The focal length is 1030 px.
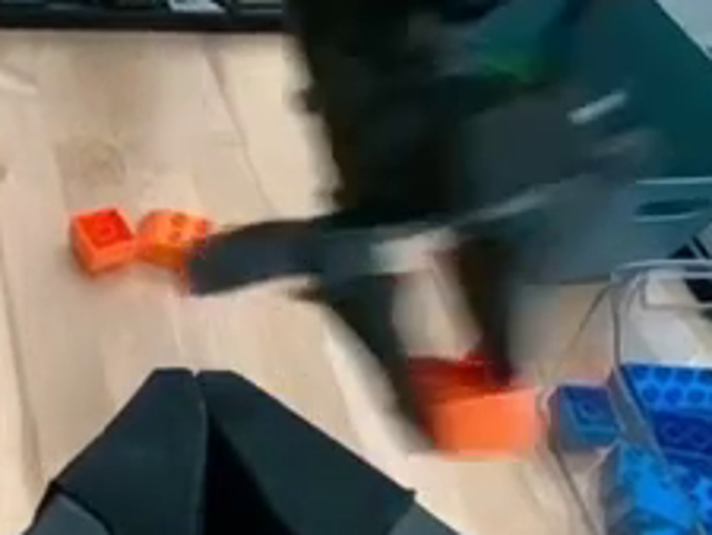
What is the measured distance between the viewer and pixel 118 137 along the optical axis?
704 millimetres

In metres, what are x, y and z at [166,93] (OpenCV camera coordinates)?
(-0.141, -0.129, 0.752)

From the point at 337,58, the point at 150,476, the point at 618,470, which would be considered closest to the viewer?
the point at 150,476

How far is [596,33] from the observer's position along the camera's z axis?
873 mm

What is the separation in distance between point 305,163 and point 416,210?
390 millimetres

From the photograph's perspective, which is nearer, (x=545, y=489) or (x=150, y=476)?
(x=150, y=476)

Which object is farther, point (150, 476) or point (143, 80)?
point (143, 80)

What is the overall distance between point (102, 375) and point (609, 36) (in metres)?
0.50

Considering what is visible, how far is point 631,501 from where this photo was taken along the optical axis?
0.62 meters

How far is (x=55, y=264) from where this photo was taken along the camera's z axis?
613mm

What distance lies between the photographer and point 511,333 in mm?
385

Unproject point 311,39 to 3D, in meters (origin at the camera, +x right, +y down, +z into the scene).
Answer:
(-0.017, -0.084, 0.382)

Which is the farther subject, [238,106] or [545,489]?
[238,106]

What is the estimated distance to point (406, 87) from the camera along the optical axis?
1.200ft

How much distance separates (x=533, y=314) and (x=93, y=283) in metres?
0.32

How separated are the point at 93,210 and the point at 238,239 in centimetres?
32.4

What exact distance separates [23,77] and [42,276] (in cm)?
18.9

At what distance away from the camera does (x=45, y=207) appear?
2.095ft

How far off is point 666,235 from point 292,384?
0.917ft

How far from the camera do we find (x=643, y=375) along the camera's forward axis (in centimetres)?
68.6

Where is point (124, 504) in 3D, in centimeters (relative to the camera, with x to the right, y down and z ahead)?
(-1.6, 1.7, 7.2)

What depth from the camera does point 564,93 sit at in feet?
1.16

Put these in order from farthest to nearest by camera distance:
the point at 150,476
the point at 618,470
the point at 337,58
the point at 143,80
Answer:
the point at 143,80, the point at 618,470, the point at 337,58, the point at 150,476
